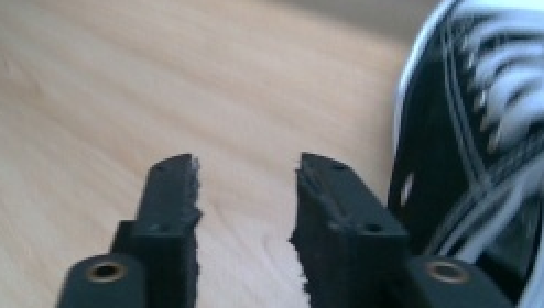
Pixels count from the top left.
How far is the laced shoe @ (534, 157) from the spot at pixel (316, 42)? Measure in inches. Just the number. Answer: 7.0
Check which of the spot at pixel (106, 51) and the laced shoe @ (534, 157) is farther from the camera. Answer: spot at pixel (106, 51)
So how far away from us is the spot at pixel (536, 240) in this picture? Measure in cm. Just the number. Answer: 13.5
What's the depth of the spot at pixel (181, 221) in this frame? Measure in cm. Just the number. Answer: 7.9
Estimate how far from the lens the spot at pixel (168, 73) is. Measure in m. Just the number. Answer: 0.275
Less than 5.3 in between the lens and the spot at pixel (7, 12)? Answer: no
